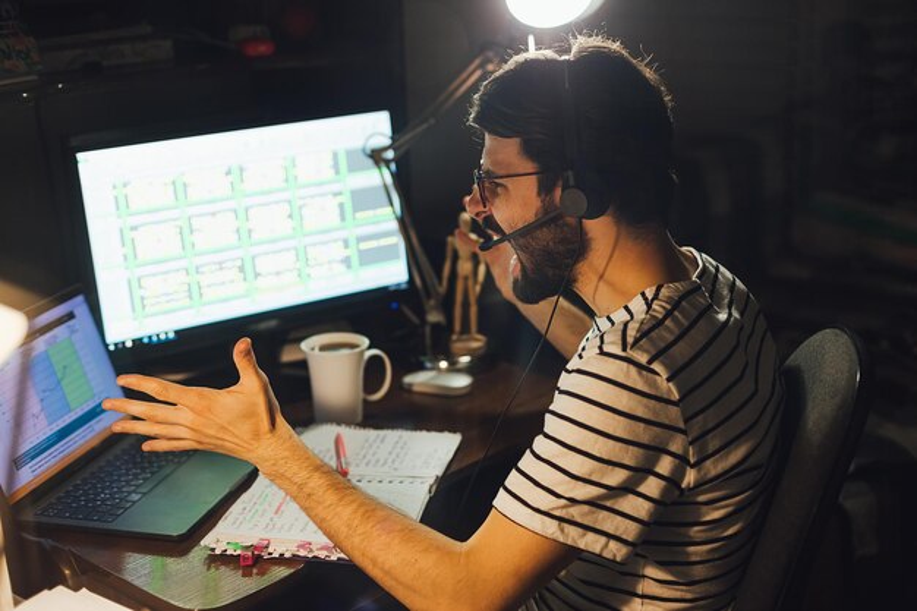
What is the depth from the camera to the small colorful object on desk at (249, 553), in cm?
129.2
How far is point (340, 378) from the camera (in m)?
1.656
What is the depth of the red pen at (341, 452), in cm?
150.3
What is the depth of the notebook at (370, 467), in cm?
144.2
